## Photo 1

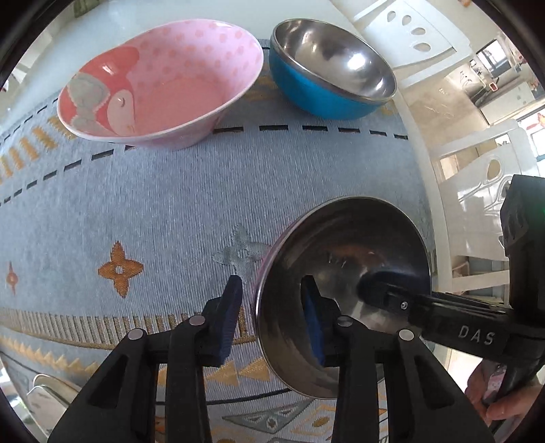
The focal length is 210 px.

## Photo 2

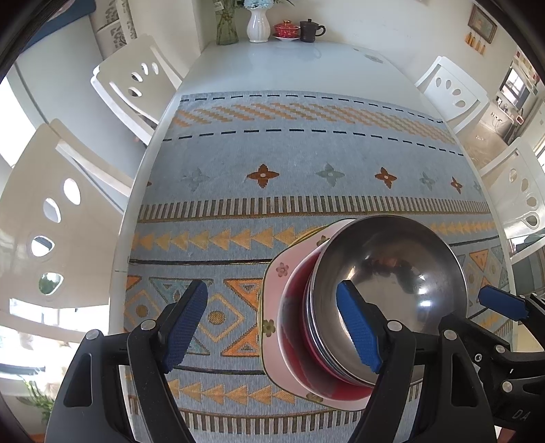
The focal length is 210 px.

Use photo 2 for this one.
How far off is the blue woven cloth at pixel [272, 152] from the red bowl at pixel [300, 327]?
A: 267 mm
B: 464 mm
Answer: A
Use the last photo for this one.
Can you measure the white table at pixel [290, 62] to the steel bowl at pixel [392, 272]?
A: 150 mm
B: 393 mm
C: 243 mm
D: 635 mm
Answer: D
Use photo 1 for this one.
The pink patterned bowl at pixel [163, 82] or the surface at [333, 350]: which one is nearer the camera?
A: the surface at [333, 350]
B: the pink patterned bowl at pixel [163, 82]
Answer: A
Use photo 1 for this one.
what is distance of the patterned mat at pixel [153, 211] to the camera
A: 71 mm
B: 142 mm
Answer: B
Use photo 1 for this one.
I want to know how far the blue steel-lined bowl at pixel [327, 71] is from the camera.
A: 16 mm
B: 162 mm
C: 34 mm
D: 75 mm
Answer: B
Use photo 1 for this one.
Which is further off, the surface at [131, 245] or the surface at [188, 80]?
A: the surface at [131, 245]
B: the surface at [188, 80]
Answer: B
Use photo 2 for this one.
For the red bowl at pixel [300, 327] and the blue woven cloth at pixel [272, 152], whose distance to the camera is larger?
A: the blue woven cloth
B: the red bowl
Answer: A
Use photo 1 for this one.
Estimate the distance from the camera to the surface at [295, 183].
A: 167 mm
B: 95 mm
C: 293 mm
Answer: A
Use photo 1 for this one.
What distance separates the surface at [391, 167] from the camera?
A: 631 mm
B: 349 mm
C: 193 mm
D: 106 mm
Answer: C
